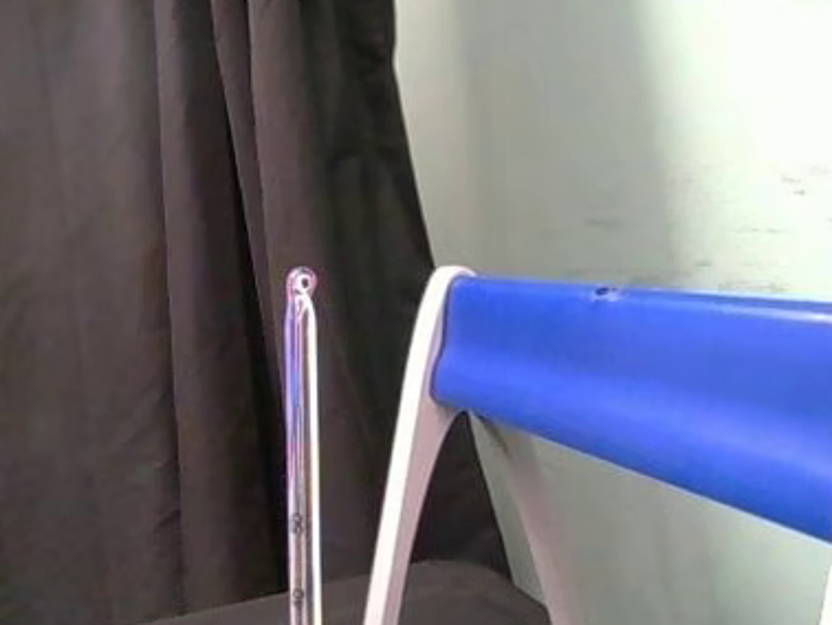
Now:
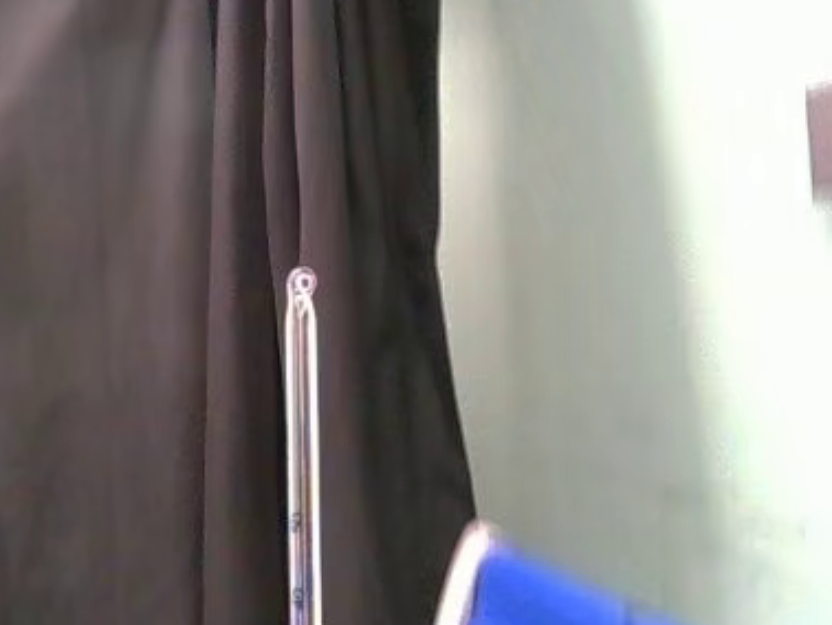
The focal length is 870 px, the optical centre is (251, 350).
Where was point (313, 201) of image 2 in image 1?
[260, 0]
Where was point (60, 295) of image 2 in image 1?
[5, 139]
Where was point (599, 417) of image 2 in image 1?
[566, 215]
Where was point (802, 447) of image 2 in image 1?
[771, 202]
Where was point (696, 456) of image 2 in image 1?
[665, 234]
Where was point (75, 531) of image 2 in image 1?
[44, 382]
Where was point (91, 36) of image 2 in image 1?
out of view
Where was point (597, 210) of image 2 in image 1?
out of view
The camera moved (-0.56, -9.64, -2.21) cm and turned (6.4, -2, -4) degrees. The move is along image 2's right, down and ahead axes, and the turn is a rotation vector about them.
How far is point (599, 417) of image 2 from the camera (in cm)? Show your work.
Same point in image 1: (566, 215)
Lens distortion: small
Corrected for the turn = (566, 215) rotated by (-6.4, 2, 4) degrees = (603, 335)
Shift in y = 335 - 417 = -82 px
Pixels from centre = 335 - 350 = -15 px
Depth = (focal length * move down - pixels from centre * move ahead) / shift = (870 * (-9.64) - (-15) * (-2.21)) / (-82) = (-8386.8 - 33.15) / (-82) = -8419.95 / (-82) = 102.7 cm
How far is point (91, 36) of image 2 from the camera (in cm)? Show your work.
Same point in image 1: out of view, so can't triangulate
Estimated depth ≈ 119.9 cm
